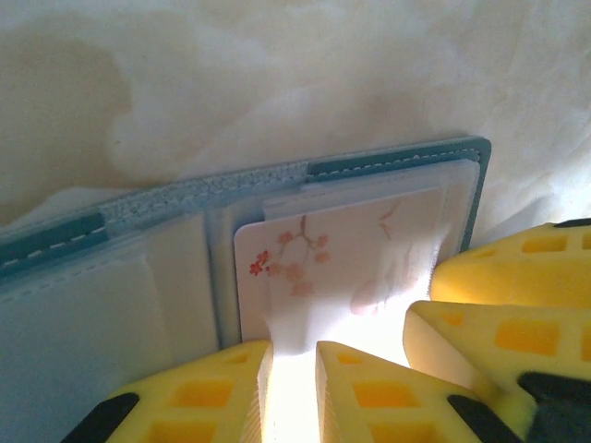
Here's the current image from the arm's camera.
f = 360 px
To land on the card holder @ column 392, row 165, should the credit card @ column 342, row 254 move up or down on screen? up
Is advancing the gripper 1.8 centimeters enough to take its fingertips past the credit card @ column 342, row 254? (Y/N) Y.
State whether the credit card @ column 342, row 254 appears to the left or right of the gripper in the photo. right
